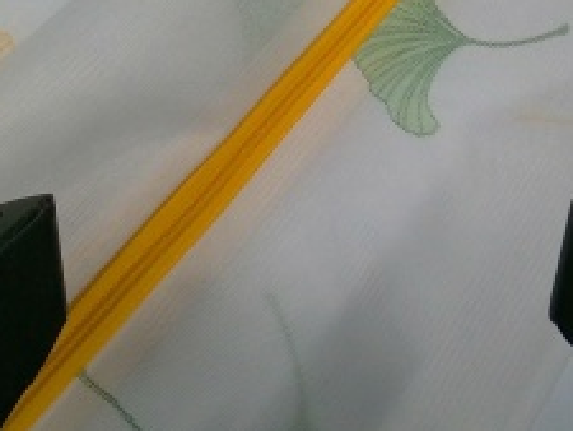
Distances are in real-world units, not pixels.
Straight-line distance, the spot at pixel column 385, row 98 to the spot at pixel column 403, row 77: 0.8 centimetres.
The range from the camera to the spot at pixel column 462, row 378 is 13.4 centimetres.
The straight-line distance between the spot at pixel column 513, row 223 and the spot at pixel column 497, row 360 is 3.6 centimetres.
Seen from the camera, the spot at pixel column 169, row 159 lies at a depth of 14.1 centimetres.
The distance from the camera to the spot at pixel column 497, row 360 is 13.5 centimetres.
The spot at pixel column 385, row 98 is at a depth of 15.2 centimetres.
